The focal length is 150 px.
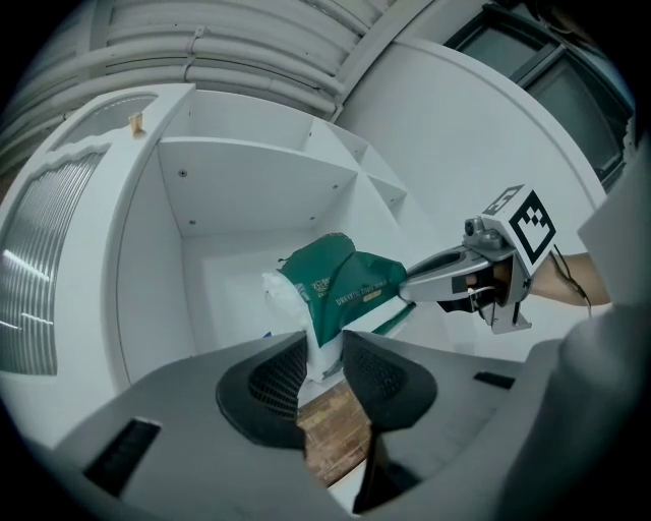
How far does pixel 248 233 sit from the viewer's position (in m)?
0.386

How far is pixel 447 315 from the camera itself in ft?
1.509

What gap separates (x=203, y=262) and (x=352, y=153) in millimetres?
709

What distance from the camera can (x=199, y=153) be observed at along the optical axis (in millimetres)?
160

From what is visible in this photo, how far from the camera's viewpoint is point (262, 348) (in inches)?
2.99

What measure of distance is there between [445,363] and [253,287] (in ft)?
1.201

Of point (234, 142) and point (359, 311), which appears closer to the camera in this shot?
point (359, 311)

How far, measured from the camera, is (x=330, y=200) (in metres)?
0.409

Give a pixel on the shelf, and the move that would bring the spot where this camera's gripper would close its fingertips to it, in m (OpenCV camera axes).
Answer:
(255,184), offset (-0.143, -0.196, 0.155)

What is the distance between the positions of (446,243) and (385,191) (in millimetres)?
532

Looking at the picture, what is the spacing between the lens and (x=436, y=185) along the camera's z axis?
0.681m

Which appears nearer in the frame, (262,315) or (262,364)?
(262,364)

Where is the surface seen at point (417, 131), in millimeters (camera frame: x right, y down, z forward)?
(544, -751, 673)

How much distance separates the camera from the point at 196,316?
0.249 m

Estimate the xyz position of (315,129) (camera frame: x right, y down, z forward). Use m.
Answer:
(-0.034, -0.443, 0.437)

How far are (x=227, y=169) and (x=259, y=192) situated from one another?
0.085 m

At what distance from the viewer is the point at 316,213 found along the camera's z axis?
0.442m

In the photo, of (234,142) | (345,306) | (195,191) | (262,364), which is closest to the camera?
(262,364)
